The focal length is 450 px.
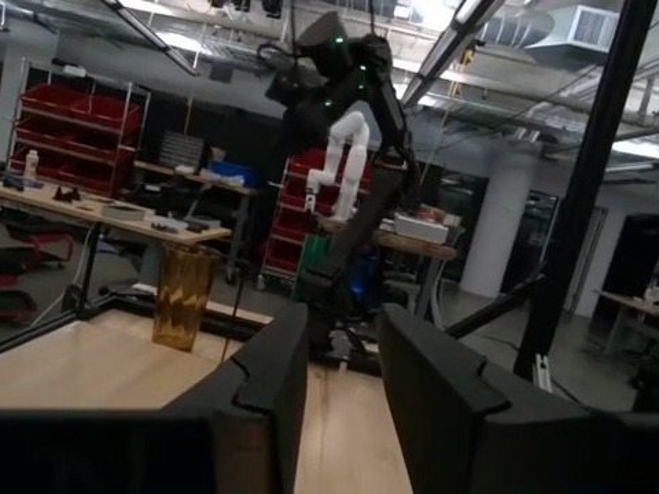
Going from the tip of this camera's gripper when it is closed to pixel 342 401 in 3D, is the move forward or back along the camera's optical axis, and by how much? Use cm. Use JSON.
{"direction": "forward", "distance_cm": 52.4}

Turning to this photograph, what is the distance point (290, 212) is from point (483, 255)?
228.8 cm

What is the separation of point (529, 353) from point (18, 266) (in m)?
2.961

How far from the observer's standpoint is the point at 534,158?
4708 millimetres

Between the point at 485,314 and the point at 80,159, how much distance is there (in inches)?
152.26

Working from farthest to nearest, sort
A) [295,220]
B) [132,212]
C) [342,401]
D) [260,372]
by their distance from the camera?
[295,220]
[132,212]
[342,401]
[260,372]

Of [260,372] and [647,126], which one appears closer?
[260,372]

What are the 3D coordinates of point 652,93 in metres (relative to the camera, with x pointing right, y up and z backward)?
(2.510, 1.191, -3.560)

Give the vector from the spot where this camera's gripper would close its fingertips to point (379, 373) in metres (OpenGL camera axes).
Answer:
(0.081, -0.199, -0.659)

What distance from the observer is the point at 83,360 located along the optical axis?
466 millimetres

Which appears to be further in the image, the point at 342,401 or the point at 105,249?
the point at 105,249

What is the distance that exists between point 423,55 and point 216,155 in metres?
1.992

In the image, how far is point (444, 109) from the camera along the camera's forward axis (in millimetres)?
4605

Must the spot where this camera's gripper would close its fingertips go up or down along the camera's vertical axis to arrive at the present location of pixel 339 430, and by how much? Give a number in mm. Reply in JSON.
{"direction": "down", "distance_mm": 209}

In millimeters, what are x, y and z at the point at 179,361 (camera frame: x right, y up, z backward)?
(-180, -137, -521)

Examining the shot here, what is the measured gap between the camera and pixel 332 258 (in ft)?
2.539

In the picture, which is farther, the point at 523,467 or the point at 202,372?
the point at 202,372

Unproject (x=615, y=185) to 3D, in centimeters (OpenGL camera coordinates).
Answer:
(277.4, 59.3, -442.8)

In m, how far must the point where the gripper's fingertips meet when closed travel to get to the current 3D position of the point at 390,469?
0.456

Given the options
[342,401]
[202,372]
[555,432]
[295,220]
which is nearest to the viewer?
[555,432]

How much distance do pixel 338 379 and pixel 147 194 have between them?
201.1cm

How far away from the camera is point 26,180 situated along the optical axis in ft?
7.898

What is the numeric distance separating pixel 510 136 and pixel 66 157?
425.0 cm

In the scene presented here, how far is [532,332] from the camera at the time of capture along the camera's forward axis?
747 mm

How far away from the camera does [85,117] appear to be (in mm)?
3723

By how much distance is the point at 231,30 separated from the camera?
4.109m

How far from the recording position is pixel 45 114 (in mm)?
3668
